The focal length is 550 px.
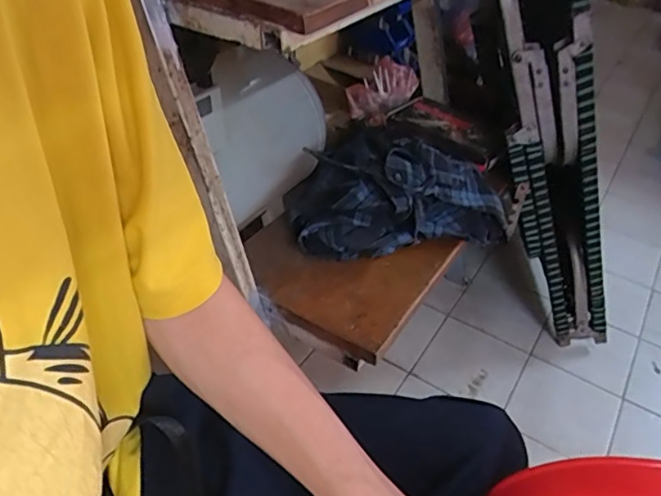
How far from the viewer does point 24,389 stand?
269 millimetres

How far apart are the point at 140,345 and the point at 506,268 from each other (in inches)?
52.35

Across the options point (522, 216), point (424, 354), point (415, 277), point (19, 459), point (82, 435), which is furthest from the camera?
point (424, 354)

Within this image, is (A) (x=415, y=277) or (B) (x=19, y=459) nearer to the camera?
(B) (x=19, y=459)

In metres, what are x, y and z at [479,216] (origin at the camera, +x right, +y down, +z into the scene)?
(0.230, -0.048, 0.833)

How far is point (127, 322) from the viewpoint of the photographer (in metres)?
0.36

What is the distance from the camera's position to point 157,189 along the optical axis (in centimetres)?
31.9

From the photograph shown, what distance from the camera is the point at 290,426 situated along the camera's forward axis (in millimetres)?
359

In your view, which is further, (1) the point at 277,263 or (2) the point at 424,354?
(2) the point at 424,354

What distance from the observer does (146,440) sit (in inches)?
17.83

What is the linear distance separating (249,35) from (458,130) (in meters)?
0.64

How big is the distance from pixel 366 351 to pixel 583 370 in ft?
2.54

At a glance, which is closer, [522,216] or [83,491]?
[83,491]

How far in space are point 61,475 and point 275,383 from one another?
5.17 inches

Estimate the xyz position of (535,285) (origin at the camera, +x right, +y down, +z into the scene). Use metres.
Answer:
(0.544, 0.099, 1.431)

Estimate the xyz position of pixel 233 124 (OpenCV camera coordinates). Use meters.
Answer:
(-0.229, -0.294, 1.305)

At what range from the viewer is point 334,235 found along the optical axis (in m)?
0.75

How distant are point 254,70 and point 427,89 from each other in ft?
1.31

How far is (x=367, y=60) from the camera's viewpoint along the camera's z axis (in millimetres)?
1966

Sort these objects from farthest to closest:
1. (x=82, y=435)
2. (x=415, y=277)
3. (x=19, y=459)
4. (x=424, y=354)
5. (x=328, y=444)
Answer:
(x=424, y=354) > (x=415, y=277) > (x=328, y=444) > (x=82, y=435) > (x=19, y=459)

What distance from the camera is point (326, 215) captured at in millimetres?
779

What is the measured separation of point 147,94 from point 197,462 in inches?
11.34

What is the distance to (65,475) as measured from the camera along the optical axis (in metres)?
0.29
